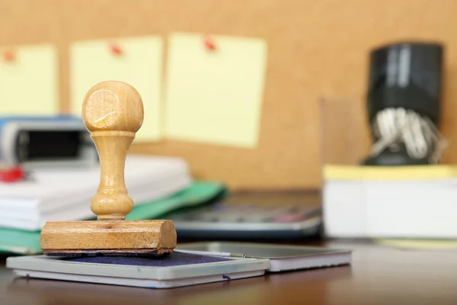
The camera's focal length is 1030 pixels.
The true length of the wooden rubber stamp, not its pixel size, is 7.7 cm.
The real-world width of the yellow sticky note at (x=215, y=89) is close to 7.7 cm.
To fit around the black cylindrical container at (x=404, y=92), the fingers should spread 4.8 cm.
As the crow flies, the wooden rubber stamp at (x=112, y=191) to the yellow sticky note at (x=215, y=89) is 36.2 cm.
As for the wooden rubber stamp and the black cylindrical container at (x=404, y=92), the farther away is the black cylindrical container.
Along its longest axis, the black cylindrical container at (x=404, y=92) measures 8.1 cm.
